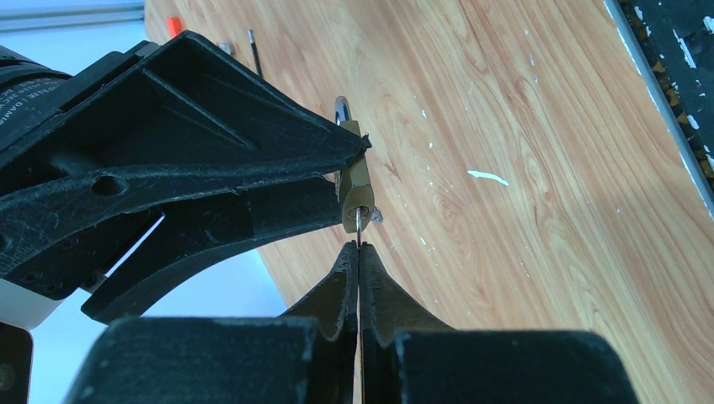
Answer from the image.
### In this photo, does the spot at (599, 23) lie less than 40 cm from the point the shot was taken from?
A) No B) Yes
B) Yes

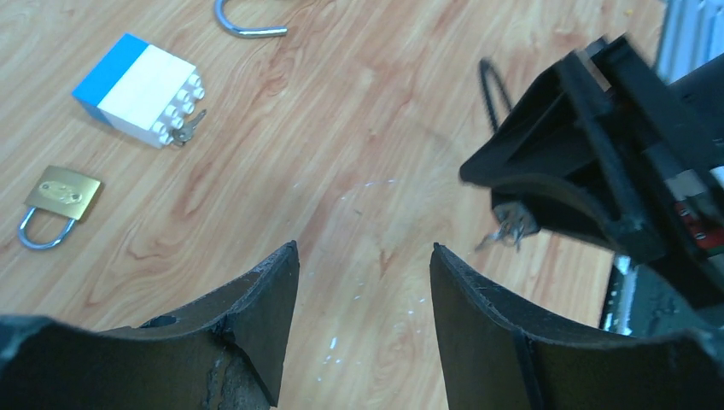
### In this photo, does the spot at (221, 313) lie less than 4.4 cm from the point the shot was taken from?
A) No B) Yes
A) No

